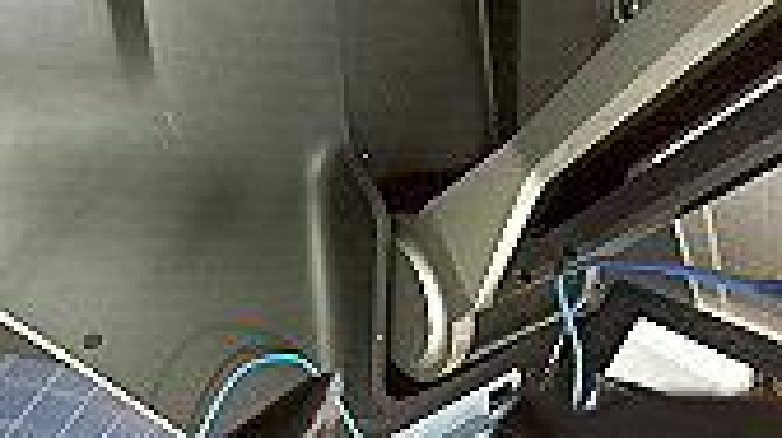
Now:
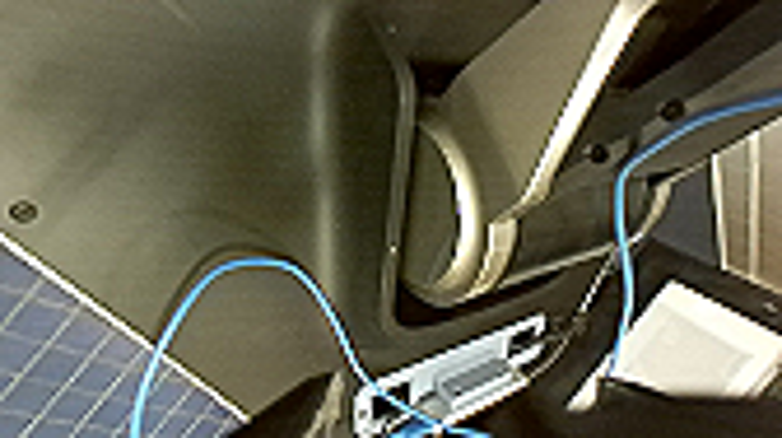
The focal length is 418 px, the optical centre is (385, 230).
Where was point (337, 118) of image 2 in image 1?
[328, 237]
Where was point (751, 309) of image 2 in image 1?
[718, 342]
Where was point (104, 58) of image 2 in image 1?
[155, 220]
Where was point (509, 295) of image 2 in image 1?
[482, 359]
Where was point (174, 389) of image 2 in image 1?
out of view
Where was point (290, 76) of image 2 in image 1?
[291, 211]
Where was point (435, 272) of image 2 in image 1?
[414, 354]
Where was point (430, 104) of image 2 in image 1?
[402, 224]
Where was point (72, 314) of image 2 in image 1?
[83, 403]
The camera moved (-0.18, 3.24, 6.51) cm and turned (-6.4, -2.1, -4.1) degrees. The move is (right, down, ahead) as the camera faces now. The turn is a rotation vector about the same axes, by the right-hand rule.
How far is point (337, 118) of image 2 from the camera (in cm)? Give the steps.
Same point in image 1: (328, 237)
Lens distortion: small
With the camera's turn undone = (328, 237) rotated by (6.4, 2.1, 4.1) degrees = (345, 187)
Shift in y = 187 - 118 = 69 px
Pixels from centre = 187 - 230 = -43 px
Depth = (focal length · move down - pixels from centre · move ahead) / shift = (418 · 3.24 - (-43) · 6.51) / 69 = (1354.32 - (-279.93)) / 69 = 1634.25 / 69 = 23.7 cm
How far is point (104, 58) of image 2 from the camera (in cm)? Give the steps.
Same point in image 1: (155, 220)
Lens distortion: small
With the camera's turn undone = (155, 220) rotated by (6.4, 2.1, 4.1) degrees = (175, 158)
Shift in y = 158 - 58 = 100 px
Pixels from centre = 158 - 230 = -72 px
Depth = (focal length · move down - pixels from centre · move ahead) / shift = (418 · 3.24 - (-72) · 6.51) / 100 = (1354.32 - (-468.72)) / 100 = 1823.04 / 100 = 18.2 cm
